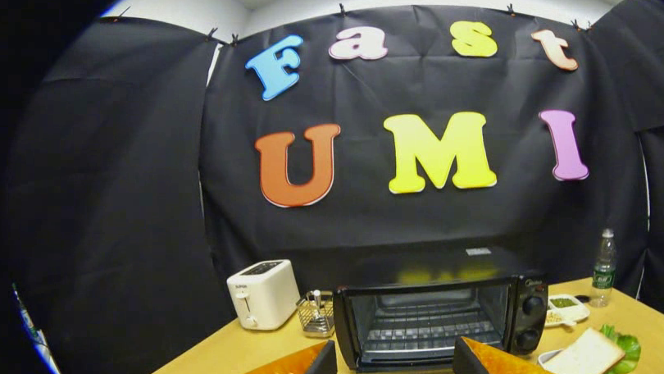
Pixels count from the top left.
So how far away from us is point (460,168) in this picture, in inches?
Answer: 29.1 in
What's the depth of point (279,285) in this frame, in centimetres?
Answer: 63.8 cm
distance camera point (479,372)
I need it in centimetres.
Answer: 7.3 cm
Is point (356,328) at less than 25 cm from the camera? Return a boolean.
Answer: False
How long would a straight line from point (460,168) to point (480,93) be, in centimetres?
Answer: 33.8 cm
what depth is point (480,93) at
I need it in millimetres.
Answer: 759 mm
